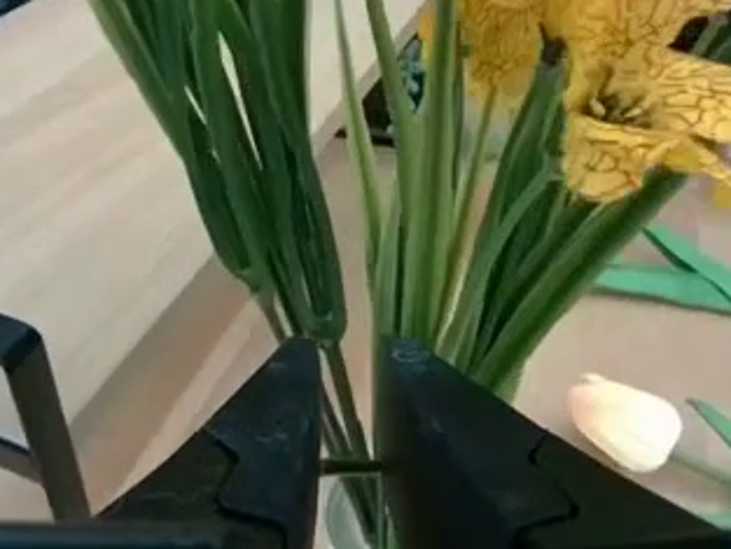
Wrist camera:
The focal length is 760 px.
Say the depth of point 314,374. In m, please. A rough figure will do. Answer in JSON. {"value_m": 0.09}
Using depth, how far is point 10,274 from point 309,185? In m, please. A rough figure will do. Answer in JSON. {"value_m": 0.13}
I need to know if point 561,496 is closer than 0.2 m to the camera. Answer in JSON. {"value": true}
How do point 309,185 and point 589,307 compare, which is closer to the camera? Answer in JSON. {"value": "point 309,185"}
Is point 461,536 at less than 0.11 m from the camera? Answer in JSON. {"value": true}
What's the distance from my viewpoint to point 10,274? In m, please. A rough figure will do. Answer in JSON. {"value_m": 0.21}
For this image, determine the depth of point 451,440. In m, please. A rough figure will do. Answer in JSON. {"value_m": 0.08}
